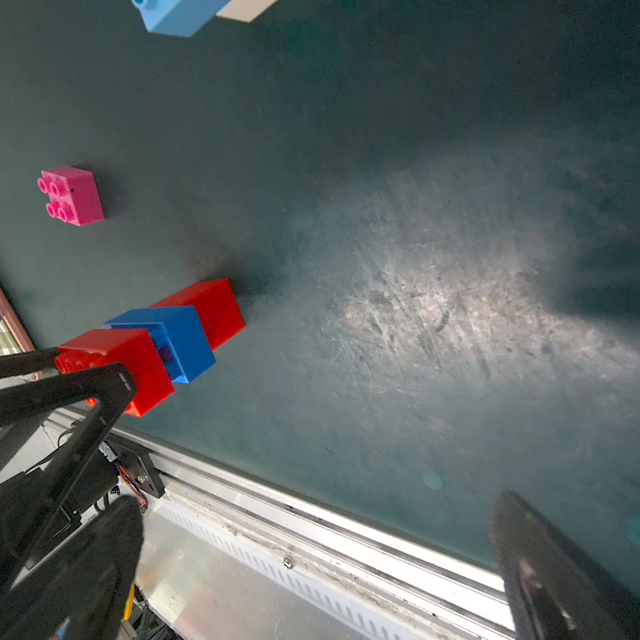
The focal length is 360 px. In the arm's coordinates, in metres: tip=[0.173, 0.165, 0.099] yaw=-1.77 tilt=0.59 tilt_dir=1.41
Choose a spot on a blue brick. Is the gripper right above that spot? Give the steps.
Blue brick: at (174, 327)
Spot straight below the gripper: (423, 348)
Offset right in the picture ≈ -0.106 m
Offset up in the picture ≈ 0.003 m
Picture right, in the arm's axes = (cos(yaw), sin(yaw)) = (cos(-1.77), sin(-1.77)) = (-0.198, -0.980)
Picture up, in the arm's axes = (-sin(yaw), cos(yaw)) = (0.980, -0.198)
Move = offset right × picture right + offset up × picture up = -0.106 × (-0.198, -0.980) + 0.003 × (0.980, -0.198) = (0.024, 0.103) m
Target = tip + move = (0.173, 0.165) + (0.024, 0.103) = (0.197, 0.268) m
Length of the move = √(0.024² + 0.103²) = 0.106 m
Lined up (within 0.02 m)? 0.106 ≥ 0.02, so no
